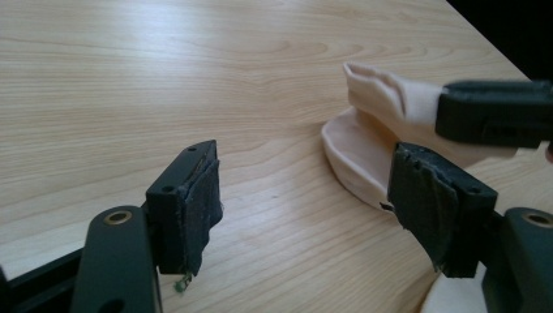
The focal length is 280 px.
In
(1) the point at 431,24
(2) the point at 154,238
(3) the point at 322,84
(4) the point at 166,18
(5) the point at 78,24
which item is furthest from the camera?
(1) the point at 431,24

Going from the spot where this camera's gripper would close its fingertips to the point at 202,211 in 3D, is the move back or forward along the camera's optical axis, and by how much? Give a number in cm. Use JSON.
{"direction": "back", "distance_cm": 2.9}

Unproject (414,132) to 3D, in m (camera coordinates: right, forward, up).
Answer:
(0.066, 0.136, 0.012)

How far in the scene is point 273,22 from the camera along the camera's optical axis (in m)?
0.253

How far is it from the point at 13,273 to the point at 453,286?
0.210 metres

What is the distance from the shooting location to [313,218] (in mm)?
157

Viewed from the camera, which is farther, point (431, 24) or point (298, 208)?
point (431, 24)

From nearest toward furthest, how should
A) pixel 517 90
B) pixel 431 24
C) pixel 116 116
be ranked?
pixel 517 90 < pixel 116 116 < pixel 431 24

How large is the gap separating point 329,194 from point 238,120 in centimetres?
7.2

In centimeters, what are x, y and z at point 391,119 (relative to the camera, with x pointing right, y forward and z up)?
(5.8, 14.2, 1.9)

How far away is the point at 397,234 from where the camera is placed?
17.2cm

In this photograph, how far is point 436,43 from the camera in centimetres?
37.6

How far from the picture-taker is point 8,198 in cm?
11.0

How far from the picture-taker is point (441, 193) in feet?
0.248

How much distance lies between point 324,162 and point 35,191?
5.77 inches

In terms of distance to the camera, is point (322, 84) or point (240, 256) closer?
point (240, 256)

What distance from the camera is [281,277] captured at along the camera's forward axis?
0.133 meters

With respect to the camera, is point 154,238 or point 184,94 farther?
point 184,94

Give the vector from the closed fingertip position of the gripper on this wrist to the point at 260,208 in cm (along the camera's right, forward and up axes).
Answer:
(-1.8, 3.5, -1.9)

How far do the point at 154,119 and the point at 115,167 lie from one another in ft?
0.114

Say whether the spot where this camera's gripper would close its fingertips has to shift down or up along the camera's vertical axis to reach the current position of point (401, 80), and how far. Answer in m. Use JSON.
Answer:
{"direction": "up", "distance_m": 0.045}

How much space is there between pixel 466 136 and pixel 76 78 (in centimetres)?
19.6

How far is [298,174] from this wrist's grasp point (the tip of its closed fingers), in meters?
0.056

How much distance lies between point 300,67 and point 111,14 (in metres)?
0.138

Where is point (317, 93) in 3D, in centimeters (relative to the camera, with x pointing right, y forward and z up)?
(3.2, 22.0, 4.9)

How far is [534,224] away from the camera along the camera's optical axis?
6.2 cm

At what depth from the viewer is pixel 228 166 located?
15.5 centimetres
